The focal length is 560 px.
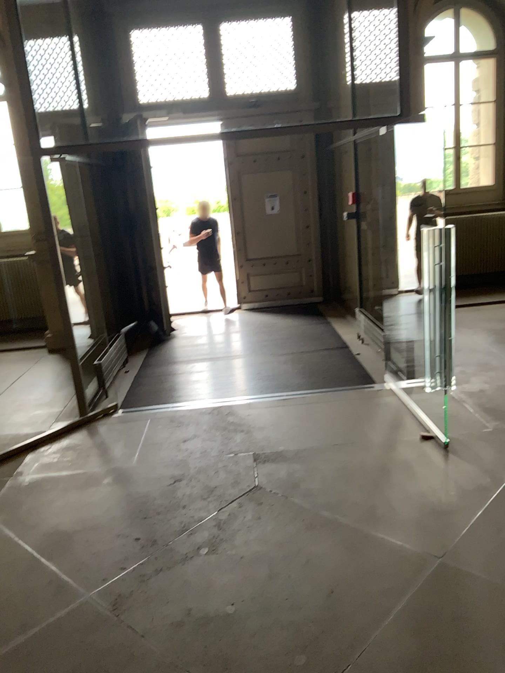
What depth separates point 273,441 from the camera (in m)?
4.29

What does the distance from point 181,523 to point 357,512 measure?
1.04 metres

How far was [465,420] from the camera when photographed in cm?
438

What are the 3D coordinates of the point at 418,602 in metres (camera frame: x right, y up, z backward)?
(0.75, -1.22, -2.55)

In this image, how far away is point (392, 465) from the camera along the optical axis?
379 cm

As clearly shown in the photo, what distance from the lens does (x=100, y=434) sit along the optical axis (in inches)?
185

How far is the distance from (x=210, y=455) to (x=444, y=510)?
5.57ft

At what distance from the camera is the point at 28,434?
4703 millimetres

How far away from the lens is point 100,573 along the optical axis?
9.69ft

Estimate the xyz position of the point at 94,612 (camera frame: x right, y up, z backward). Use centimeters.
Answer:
(-76, -133, -268)

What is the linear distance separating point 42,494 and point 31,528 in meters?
0.40

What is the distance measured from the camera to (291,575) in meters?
2.80

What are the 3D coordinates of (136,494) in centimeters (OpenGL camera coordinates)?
(-77, -105, -370)

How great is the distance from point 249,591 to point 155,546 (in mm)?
678

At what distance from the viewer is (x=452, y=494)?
338cm

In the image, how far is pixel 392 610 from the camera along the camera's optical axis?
252 centimetres

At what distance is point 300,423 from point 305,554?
5.55 ft
